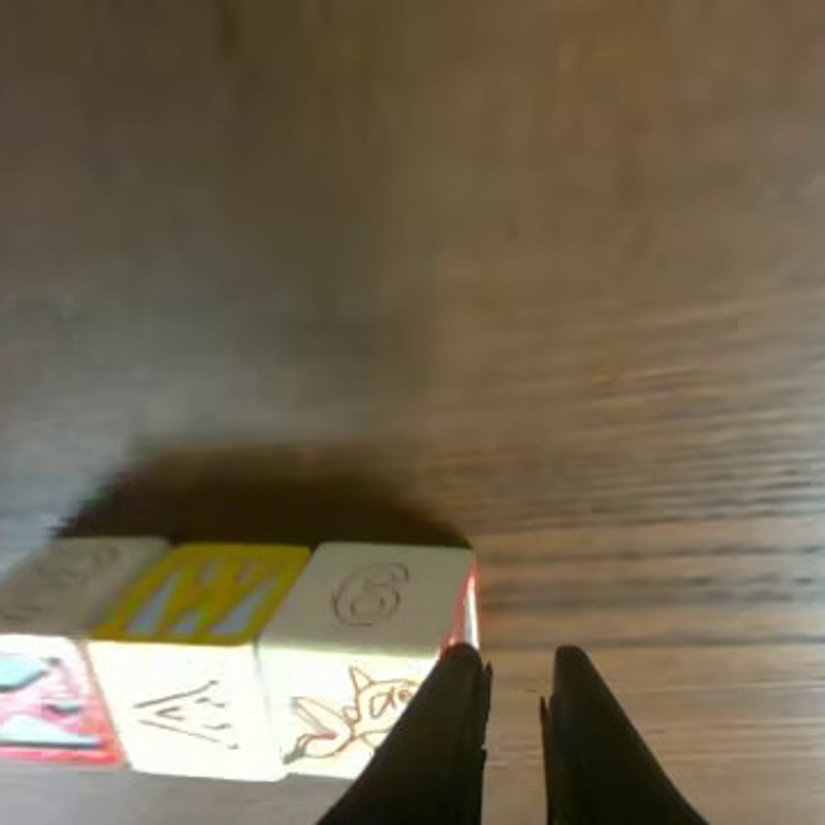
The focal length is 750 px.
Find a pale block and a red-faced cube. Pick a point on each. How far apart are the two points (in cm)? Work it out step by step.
Pale block: at (175, 656), depth ≈ 12.4 cm
Red-faced cube: at (10, 640), depth ≈ 12.9 cm
Offset in the image plane ≈ 3.2 cm
Depth offset = 12.9 − 12.4 = 0.5 cm
Straight-line distance = √(offset in the image plane² + depth offset²) = √(3.2² + 0.5²) = 3.2 cm
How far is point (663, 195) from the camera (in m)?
0.113
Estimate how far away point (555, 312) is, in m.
0.123
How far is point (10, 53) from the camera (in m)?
0.119
